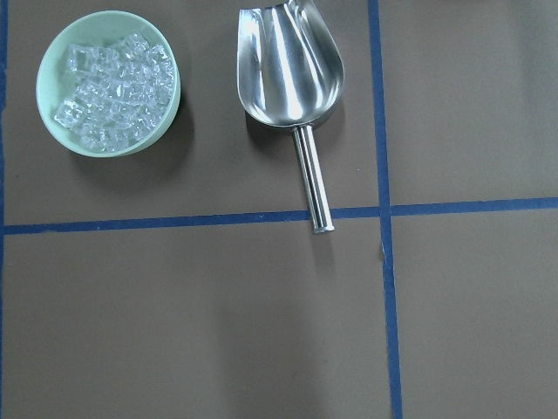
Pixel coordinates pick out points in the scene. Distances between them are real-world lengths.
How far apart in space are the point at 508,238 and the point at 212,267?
0.913ft

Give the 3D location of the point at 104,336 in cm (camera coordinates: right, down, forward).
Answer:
(-17.7, 12.9, 40.6)

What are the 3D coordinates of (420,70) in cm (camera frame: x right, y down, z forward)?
(13.5, -13.2, 38.6)

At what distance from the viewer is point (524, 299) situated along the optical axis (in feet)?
1.19

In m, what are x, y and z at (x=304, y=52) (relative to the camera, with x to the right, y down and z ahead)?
(0.023, -0.143, 0.371)

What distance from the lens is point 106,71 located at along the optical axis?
38.5cm

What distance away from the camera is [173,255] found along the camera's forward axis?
40.3 cm

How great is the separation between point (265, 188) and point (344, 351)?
0.564 feet

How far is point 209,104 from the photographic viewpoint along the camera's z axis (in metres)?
0.41

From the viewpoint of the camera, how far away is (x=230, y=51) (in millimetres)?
410

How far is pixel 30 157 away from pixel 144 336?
226mm

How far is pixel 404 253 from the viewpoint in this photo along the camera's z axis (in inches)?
14.82

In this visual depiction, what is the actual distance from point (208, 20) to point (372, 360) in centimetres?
37.3

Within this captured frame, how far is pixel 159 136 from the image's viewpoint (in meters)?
0.38

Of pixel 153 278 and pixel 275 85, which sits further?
pixel 153 278

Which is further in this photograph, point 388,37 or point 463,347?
point 388,37

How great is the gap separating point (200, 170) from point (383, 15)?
0.772 ft

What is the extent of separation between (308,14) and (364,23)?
0.199 ft

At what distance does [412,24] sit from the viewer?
1.279ft

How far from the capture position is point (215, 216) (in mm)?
401
